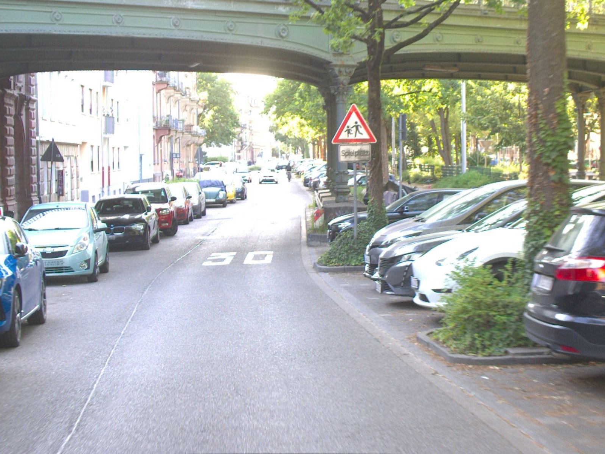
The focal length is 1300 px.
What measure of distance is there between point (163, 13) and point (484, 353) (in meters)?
21.2

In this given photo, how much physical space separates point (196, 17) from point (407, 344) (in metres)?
20.0

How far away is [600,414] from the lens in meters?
9.06

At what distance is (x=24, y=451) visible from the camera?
26.2 feet

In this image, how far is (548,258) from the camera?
10540 mm

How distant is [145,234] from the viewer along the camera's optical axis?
111ft

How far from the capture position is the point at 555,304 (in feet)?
33.1

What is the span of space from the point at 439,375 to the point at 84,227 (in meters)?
14.4

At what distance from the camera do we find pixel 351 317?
1618 centimetres

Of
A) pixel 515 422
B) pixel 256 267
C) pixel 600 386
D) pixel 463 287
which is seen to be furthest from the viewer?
pixel 256 267

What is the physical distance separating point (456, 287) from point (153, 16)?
61.7ft

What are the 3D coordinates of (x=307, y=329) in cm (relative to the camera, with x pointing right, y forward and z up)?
(5, 1499, -117)

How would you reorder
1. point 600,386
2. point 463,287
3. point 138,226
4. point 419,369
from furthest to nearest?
1. point 138,226
2. point 463,287
3. point 419,369
4. point 600,386

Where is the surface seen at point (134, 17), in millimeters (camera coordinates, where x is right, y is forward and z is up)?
(-4027, 30956, 4968)

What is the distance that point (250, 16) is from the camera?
32988 millimetres

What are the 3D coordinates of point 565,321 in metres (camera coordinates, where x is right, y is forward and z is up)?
(1.99, 9.85, -0.71)

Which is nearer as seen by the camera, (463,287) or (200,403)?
(200,403)

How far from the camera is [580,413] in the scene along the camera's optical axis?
9108 mm

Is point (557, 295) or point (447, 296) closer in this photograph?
point (557, 295)

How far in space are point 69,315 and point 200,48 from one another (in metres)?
19.2

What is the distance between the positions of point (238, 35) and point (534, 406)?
24482 millimetres

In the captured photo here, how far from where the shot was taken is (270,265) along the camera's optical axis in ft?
86.7

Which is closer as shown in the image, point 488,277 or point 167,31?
point 488,277
